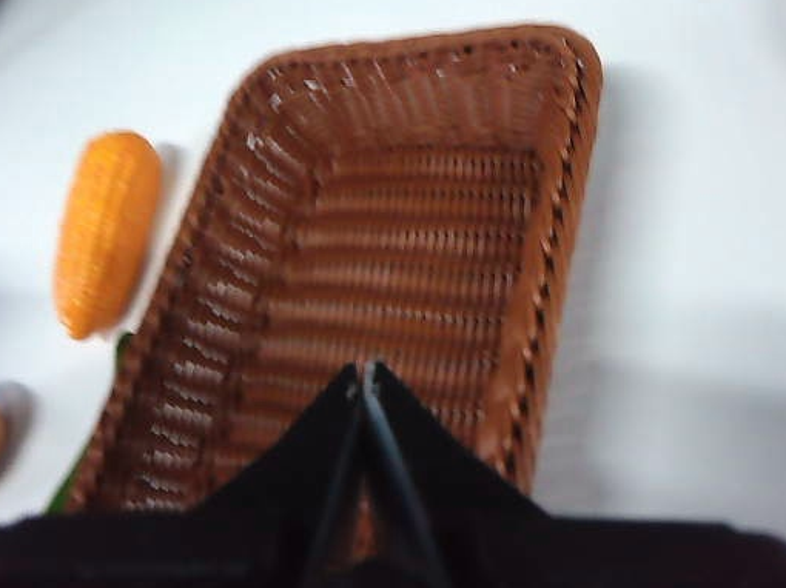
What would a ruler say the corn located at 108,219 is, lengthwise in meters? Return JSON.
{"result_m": 0.128}
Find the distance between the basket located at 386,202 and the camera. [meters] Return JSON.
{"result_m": 0.376}
